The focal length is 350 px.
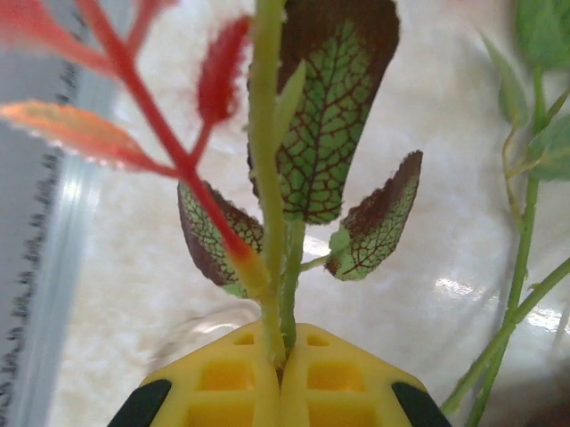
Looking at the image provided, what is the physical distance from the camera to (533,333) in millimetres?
186

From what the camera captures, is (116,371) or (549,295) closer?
(549,295)

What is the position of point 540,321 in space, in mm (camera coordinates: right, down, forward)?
(140, 56, 185)

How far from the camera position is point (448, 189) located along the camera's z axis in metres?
0.200

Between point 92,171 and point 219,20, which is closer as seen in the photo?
point 219,20

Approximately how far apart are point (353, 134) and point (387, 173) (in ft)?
0.510

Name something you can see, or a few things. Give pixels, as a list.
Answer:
- green stem (266, 177)

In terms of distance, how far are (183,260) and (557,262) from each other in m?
0.227

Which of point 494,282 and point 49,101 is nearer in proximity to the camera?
point 494,282

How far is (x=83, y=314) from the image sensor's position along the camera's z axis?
28.0cm

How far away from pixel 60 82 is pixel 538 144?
0.385 m

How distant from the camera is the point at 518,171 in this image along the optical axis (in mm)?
188

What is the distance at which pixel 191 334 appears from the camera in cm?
24.7

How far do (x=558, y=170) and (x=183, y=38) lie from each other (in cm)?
24.9

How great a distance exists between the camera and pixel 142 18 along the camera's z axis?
27.1cm

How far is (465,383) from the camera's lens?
0.639 feet

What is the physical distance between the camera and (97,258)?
10.88 inches

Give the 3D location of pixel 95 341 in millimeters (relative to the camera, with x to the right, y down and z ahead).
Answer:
(-145, 99, 275)
